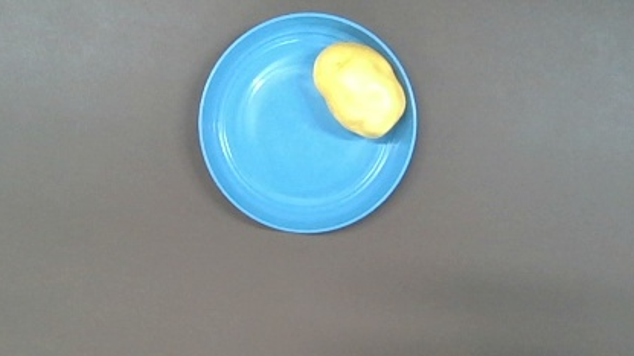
width of the blue plate @ <281, 157>:
20.1cm
the yellow potato @ <358, 85> width (real):
6.4cm
the yellow potato @ <358, 85> camera depth:
50.7cm
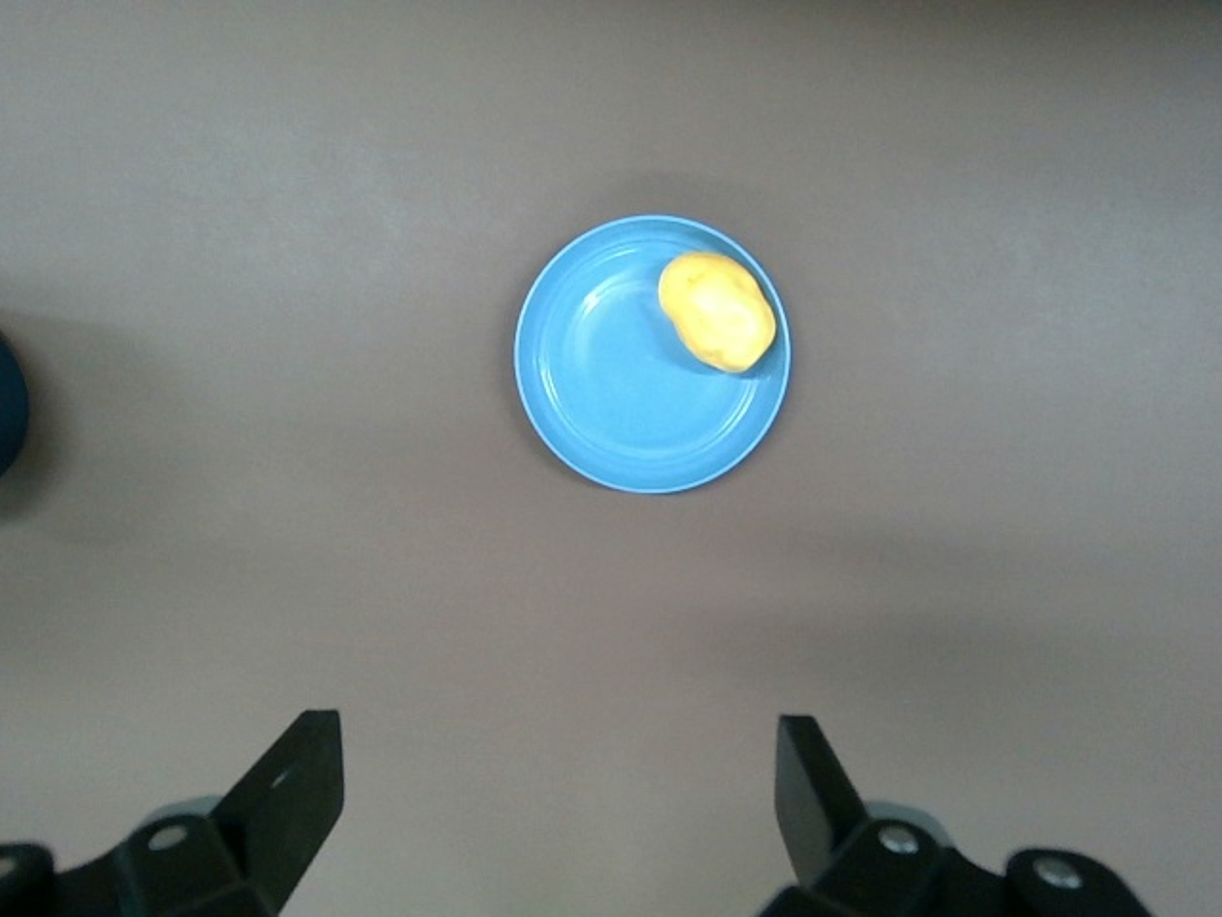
the blue plate @ <642, 419> camera depth:
55.5cm
